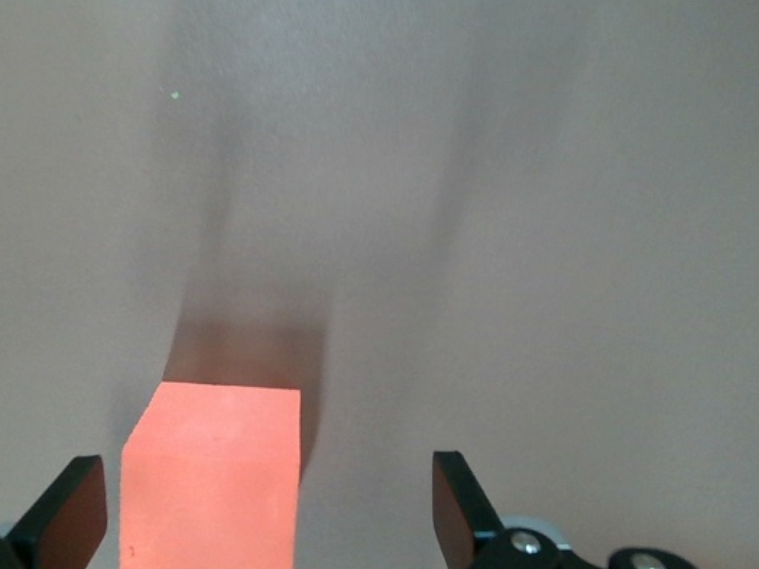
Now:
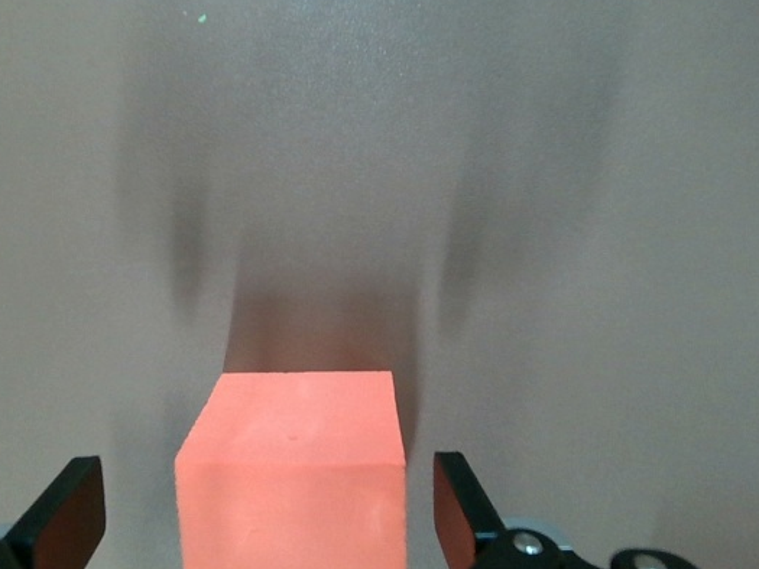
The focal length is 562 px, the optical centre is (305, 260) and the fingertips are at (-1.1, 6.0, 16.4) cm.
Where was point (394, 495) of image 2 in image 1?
[289, 487]
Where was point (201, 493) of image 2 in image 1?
[140, 477]
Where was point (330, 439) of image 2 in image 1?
[245, 441]
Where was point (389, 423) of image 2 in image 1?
[292, 431]
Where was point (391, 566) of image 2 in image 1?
[282, 544]
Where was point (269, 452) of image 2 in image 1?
[196, 448]
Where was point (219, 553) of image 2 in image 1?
[149, 526]
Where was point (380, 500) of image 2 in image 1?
[278, 491]
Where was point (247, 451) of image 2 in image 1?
[179, 446]
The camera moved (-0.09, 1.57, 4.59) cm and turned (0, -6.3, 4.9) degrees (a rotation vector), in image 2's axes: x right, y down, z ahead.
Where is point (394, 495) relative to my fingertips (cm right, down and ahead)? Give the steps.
Match in image 1: (289, 487)
Lens distortion: small
With the camera's turn undone = (289, 487) rotated by (0, 6.3, -4.9) degrees = (370, 486)
Parallax in x = 370 - 394 = -24 px
Pixels from centre = 370 - 305 = 65 px
Depth = (focal length · move right - pixels from centre · move ahead) / parallax = (562 · (-0.09) - 65 · 4.59) / (-24) = (-50.58 - 298.35) / (-24) = -348.93 / (-24) = 14.5 cm
Right of the camera = (x - centre x) · depth / focal length = (394 - 305) · 14.5 / 562 = 2.3 cm
Down from the camera = (y - centre y) · depth / focal length = (495 - 260) · 14.5 / 562 = 6.1 cm
Offset = (right, down, depth) - fingertips = (2.3, 6.1, 14.5) - (-1.1, 6.0, 16.4) = (3.4, 0.1, -1.9) cm
Would closing now pinch that exact spot? maybe
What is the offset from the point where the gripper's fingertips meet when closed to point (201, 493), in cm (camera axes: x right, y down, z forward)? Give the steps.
Match in image 1: (140, 477)
Lens distortion: small, but the parallax is too slight for a reliable depth
Depth ≈ 14.6 cm
Right of the camera = (x - centre x) · depth / focal length = (201 - 305) · 14.6 / 562 = -2.7 cm
Down from the camera = (y - centre y) · depth / focal length = (493 - 260) · 14.6 / 562 = 6.1 cm
Offset = (right, down, depth) - fingertips = (-2.7, 6.1, 14.6) - (-1.1, 6.0, 16.4) = (-1.6, 0.1, -1.8) cm
Would closing now pinch that exact spot? yes
